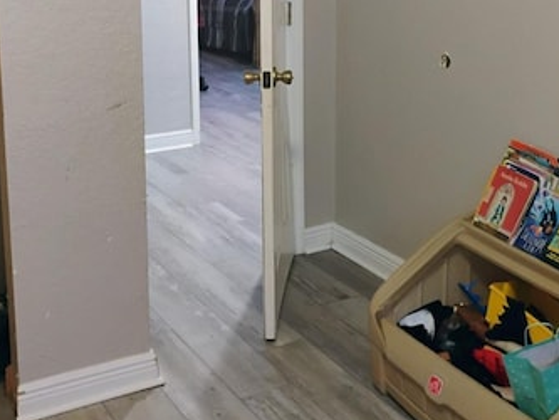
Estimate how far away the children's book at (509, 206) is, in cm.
260.4
